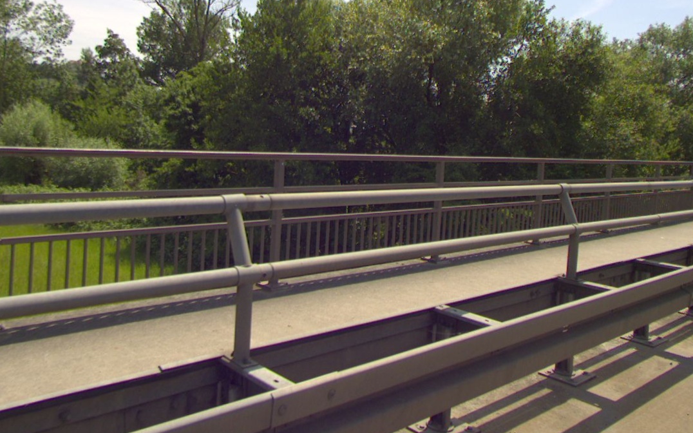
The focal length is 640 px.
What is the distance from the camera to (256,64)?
24.5 meters

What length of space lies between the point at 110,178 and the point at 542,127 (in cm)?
3139

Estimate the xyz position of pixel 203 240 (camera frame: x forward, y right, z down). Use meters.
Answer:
(30.06, -6.80, 1.09)

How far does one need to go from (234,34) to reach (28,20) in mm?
35770

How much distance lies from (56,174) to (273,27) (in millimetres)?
26170

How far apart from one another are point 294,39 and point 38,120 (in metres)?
28.6

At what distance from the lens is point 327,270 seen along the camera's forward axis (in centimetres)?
2455

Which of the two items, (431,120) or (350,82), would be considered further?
(350,82)

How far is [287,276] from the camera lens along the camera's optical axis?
26787 millimetres

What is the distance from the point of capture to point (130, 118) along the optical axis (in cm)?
4896

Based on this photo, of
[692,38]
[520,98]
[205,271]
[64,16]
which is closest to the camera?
[520,98]

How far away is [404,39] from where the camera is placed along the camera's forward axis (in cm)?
2272

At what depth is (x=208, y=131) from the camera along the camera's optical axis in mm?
24708

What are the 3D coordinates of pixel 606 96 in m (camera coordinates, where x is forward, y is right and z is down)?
(25.78, 10.24, -4.60)

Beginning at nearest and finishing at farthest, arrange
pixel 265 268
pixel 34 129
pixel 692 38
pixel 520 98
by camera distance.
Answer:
pixel 520 98
pixel 265 268
pixel 34 129
pixel 692 38

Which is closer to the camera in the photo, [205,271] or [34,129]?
[205,271]

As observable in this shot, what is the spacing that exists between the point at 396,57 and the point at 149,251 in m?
15.6

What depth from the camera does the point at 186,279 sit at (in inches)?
1024

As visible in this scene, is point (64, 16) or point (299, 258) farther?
point (64, 16)

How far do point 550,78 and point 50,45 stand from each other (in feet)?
164

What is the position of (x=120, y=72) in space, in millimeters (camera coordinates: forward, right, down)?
(54670, -20040, -12206)

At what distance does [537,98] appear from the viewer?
23080 mm

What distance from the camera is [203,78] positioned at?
25.5 meters
